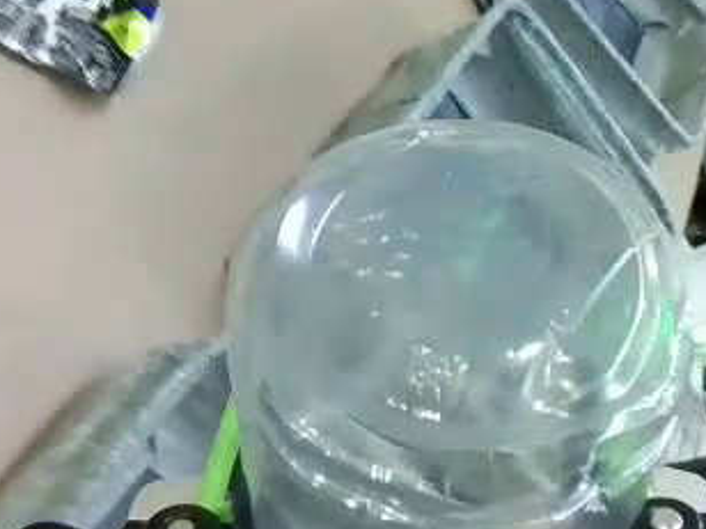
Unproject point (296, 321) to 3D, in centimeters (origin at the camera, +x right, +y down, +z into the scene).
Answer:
(-0.7, 0.7, 10.6)

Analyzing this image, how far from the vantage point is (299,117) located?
0.47 metres

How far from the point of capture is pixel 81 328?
350 millimetres

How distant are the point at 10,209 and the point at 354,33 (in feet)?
0.88

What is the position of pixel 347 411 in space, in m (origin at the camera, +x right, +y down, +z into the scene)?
(-0.001, 0.018, 0.099)

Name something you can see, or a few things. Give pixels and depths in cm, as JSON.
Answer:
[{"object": "cup", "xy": [450, 376], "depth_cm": 9.9}]

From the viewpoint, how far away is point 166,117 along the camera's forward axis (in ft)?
1.35

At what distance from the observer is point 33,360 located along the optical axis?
0.33 m

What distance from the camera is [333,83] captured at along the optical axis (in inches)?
19.71

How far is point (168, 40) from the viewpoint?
425mm

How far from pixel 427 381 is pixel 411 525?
17 mm

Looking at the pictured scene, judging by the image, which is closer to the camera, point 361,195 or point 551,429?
point 551,429

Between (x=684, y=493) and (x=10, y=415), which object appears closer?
(x=684, y=493)

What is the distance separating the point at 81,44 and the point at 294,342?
301 millimetres

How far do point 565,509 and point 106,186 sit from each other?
1.056ft

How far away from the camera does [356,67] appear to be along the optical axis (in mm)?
517

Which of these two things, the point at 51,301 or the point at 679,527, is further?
the point at 51,301

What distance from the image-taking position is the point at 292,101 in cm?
47.3
